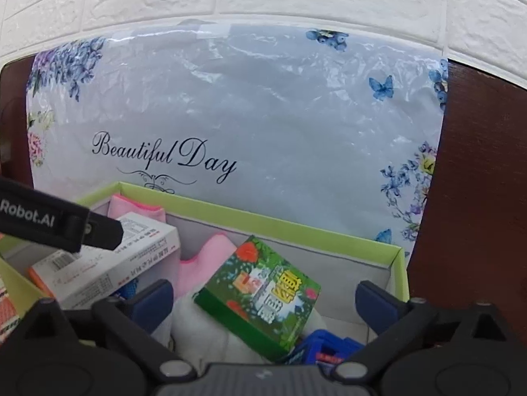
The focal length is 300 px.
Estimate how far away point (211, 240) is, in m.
0.25
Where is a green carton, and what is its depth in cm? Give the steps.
Pixel: (262, 295)
Endpoints: (221, 266), (302, 330)
Span in the image = sqrt((302 - 221)**2 + (330 - 266)**2) = 103 px
Actual span ~ 6.1 cm
Depth = focal length * actual span / span in the image = 300 * 6.1 / 103 = 17.8 cm
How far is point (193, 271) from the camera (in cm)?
22.2
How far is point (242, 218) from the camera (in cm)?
25.0
